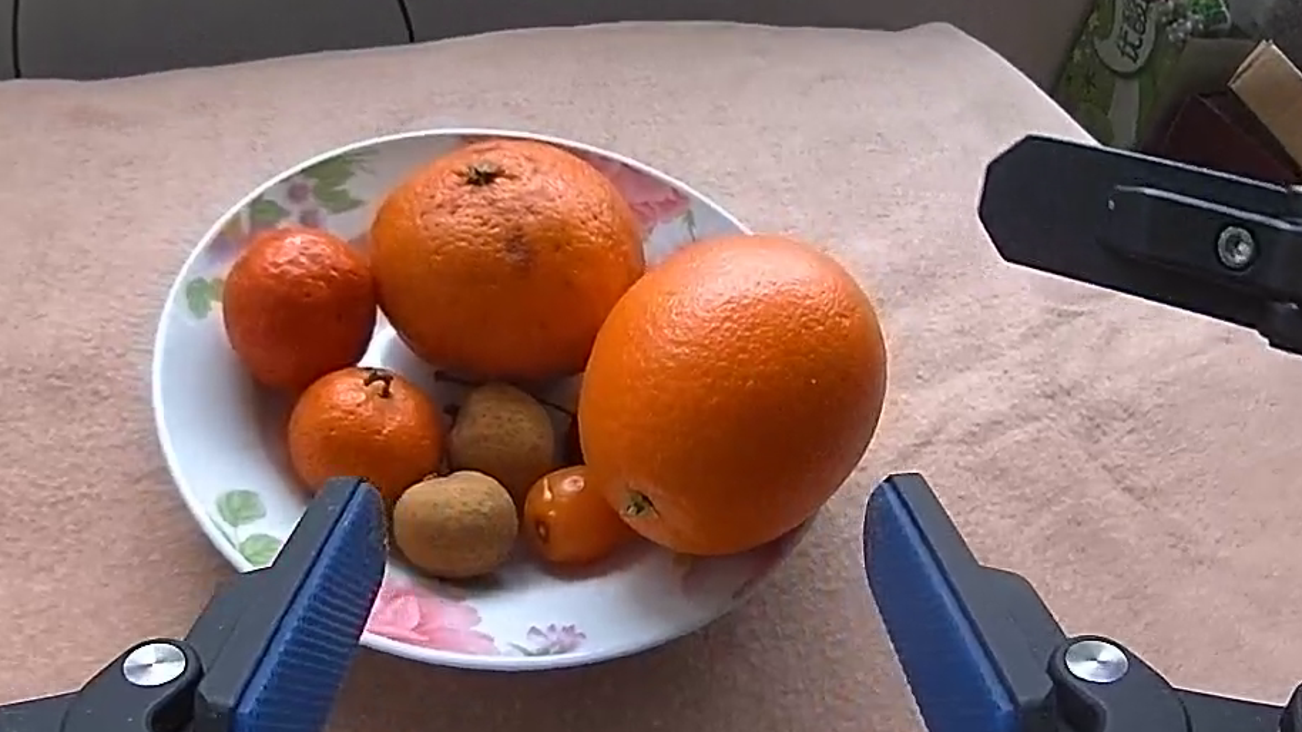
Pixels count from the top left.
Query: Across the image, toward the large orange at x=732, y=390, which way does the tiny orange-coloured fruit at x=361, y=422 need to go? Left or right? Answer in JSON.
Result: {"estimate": "right"}
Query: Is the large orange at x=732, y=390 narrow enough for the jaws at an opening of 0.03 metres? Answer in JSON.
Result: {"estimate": false}
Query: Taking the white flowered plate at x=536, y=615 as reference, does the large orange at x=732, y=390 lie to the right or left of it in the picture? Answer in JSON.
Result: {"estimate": "right"}
